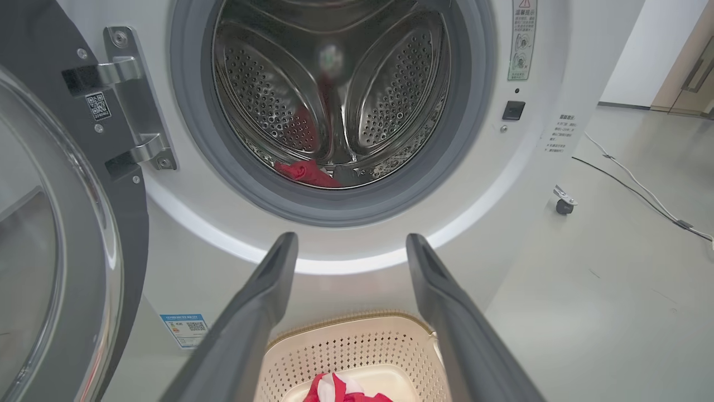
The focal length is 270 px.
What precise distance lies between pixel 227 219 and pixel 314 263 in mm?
139

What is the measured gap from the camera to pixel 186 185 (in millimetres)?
329

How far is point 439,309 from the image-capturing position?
75 millimetres

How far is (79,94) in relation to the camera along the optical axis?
19.5 centimetres

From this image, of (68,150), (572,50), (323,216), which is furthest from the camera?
(323,216)

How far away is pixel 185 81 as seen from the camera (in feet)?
0.889

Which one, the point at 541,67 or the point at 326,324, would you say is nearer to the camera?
the point at 541,67

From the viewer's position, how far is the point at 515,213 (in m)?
0.400

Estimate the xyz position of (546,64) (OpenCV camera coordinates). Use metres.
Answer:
(0.203, -0.160, 0.285)

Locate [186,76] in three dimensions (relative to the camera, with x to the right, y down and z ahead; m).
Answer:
(-0.174, -0.138, 0.269)

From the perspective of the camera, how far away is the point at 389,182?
1.228 ft

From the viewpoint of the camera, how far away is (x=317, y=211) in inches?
15.03

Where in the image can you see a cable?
[635,190]

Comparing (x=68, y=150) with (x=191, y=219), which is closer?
(x=68, y=150)

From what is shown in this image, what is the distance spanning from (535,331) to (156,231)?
77.0 cm

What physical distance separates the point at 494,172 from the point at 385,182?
0.146 meters

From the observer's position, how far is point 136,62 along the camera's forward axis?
24.4cm

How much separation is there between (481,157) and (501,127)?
0.043 metres
